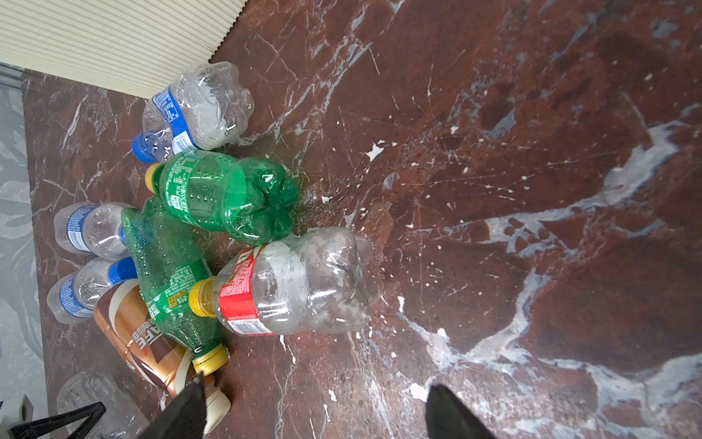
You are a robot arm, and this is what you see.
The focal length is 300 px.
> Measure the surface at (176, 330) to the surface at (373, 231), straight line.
Roughly 19.1cm.
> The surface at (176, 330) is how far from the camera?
Looks like 24.9cm.
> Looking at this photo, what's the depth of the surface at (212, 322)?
It's roughly 26.8cm from the lens.
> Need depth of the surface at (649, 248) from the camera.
Its depth is about 16.2cm.
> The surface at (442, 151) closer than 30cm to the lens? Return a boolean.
true
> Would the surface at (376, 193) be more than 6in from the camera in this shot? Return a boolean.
true
